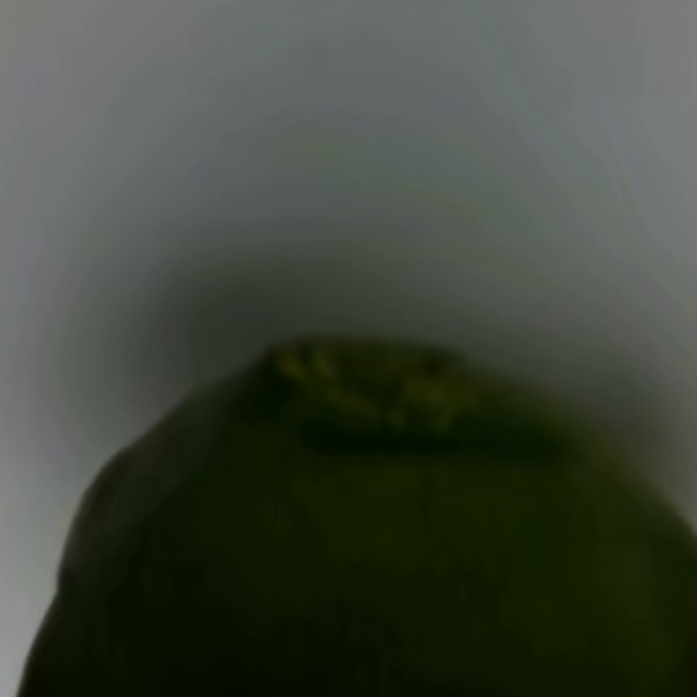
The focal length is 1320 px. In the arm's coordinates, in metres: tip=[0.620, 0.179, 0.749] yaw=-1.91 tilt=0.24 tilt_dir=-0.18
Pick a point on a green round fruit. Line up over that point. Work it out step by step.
Green round fruit: at (382, 554)
Where the gripper would land: (374, 534)
Gap right in the image ≈ 0.000 m
Gap up in the image ≈ 0.008 m
Image right, in the arm's axes = (cos(yaw), sin(yaw)) = (cos(-1.91), sin(-1.91)) = (-0.333, -0.943)
Image up, in the arm's axes = (-sin(yaw), cos(yaw)) = (0.943, -0.333)
Move = gap right × image right + gap up × image up = 0.000 × (-0.333, -0.943) + 0.008 × (0.943, -0.333) = (0.008, -0.003) m
New position = tip + move = (0.620, 0.179) + (0.008, -0.003) = (0.628, 0.176) m
Distance to move = √(0.008² + (-0.003)²) = 0.009 m
Lined up before moving (within 0.02 m)? 0.009 < 0.02, so yes
